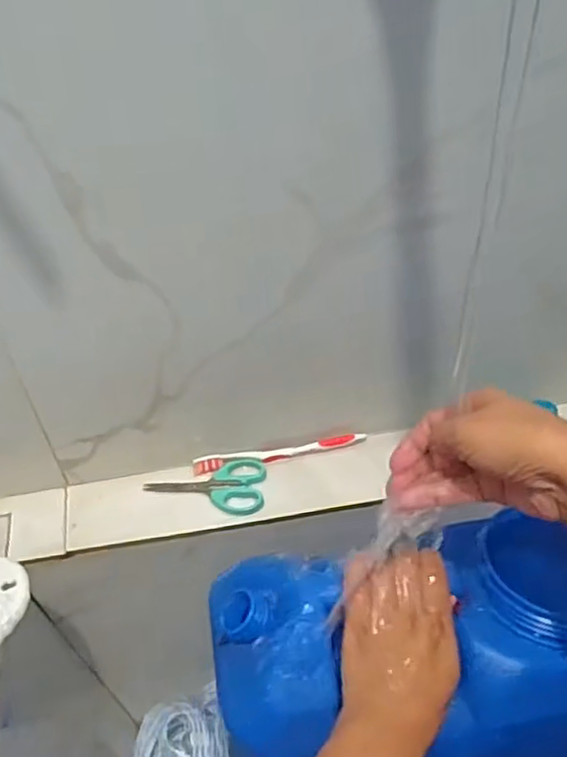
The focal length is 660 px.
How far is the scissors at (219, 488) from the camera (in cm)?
67.0
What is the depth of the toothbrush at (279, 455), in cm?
68.9
